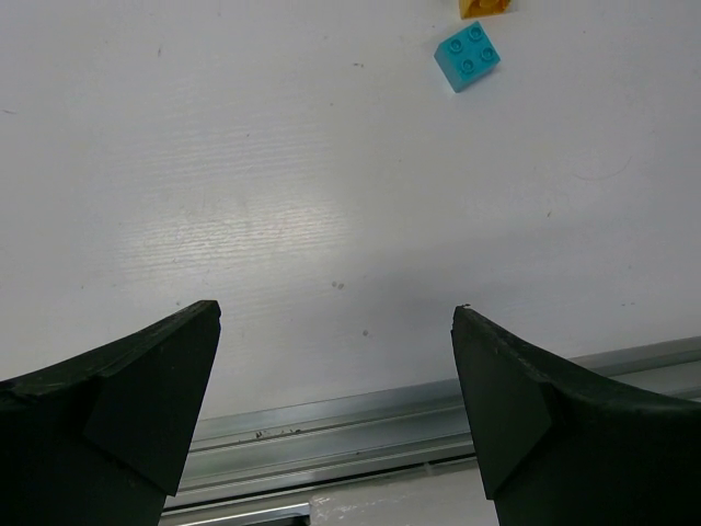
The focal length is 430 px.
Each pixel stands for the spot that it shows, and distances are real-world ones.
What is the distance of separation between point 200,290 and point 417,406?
7.23 inches

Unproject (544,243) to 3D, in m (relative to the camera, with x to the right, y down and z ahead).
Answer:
(0.144, -0.017, 0.318)

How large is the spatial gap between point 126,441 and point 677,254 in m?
0.376

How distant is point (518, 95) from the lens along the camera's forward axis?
1.029 ft

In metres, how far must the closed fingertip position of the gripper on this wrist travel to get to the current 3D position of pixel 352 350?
0.174

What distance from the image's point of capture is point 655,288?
0.321 metres

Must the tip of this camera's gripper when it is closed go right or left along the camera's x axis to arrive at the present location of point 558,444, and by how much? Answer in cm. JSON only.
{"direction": "right", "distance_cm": 4.2}

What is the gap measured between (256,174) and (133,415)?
241mm

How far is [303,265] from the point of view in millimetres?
315

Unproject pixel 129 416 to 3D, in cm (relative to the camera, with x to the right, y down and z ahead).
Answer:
(-4.7, 3.2, 9.1)

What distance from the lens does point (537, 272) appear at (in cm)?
31.9

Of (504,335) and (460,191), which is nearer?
(504,335)

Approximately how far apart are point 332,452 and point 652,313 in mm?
264

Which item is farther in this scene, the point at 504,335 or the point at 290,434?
the point at 290,434

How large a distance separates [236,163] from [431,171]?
14.2 cm

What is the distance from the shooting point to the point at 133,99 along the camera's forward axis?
308mm

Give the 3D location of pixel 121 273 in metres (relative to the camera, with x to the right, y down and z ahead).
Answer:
(-0.168, 0.005, 0.312)

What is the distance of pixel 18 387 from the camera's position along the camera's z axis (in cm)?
7.4

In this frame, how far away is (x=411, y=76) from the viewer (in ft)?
1.022

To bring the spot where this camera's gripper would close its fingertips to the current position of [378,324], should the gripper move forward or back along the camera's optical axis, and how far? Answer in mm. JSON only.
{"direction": "forward", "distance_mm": 168}

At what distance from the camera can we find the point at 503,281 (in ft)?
1.044

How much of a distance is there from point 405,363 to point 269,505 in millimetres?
150

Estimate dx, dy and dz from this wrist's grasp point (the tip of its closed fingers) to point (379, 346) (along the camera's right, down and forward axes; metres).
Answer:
(0.027, 0.042, 0.169)

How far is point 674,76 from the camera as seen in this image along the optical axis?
0.315 meters
